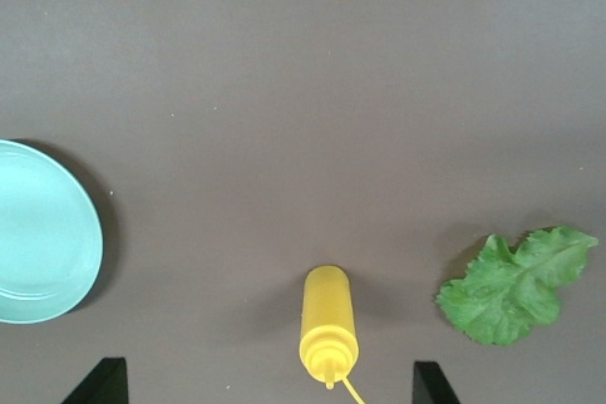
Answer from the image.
- So how far away from us is the leaf in this picture?
A: 26.5 centimeters B: 13.9 centimeters C: 97.0 centimeters D: 50.7 centimeters
- D
- Can you confirm the jaws are lined up with the yellow bottle to within 4 centimeters?
A: No B: Yes
- A
- In gripper-forward terms, how far away is the yellow bottle from the tips?
A: 9.3 centimeters B: 20.2 centimeters
- B
